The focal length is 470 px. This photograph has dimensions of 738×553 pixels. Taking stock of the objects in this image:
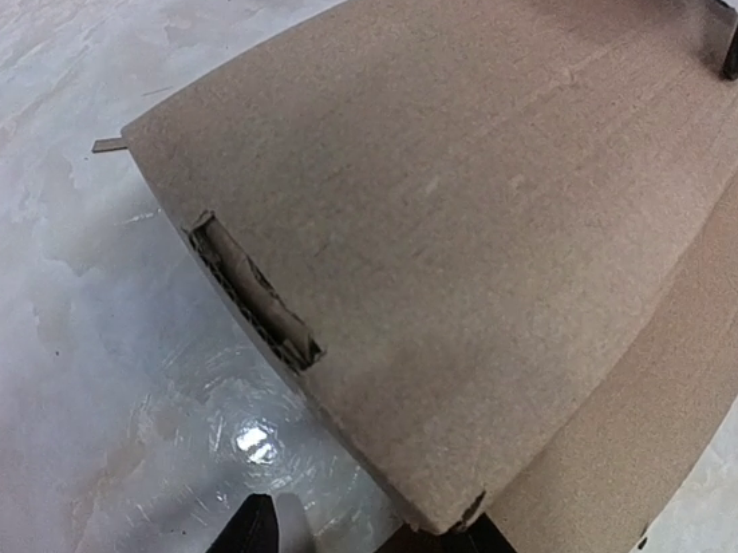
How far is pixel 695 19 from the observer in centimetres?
10.4

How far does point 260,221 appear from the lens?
0.242 feet

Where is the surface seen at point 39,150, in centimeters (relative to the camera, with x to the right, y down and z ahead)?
(-12.3, -4.8, 14.3)

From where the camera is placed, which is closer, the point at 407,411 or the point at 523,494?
the point at 407,411

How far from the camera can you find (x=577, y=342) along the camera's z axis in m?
0.067

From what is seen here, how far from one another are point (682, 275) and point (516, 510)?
87mm

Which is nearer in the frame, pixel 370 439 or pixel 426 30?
pixel 370 439

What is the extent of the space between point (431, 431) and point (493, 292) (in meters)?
0.022

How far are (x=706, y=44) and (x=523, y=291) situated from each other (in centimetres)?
10.5

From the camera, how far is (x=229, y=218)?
0.074 meters

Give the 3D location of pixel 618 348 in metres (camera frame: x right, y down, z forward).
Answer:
(0.039, 0.011, 0.067)

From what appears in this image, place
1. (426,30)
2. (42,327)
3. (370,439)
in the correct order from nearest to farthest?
(370,439)
(426,30)
(42,327)

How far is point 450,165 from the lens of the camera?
78 millimetres

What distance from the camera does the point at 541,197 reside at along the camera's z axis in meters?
0.076

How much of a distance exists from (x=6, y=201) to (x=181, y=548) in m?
0.133

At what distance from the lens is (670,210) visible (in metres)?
0.076

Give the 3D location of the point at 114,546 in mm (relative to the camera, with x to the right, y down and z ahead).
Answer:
(-65, 70, 95)

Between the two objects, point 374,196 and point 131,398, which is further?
point 131,398

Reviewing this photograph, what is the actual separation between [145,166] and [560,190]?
7.4cm

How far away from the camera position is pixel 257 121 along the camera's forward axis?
0.268 ft

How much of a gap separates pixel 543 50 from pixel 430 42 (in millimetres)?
25

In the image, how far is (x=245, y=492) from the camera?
10.4 centimetres

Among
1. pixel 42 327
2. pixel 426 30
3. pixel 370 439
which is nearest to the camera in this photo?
pixel 370 439
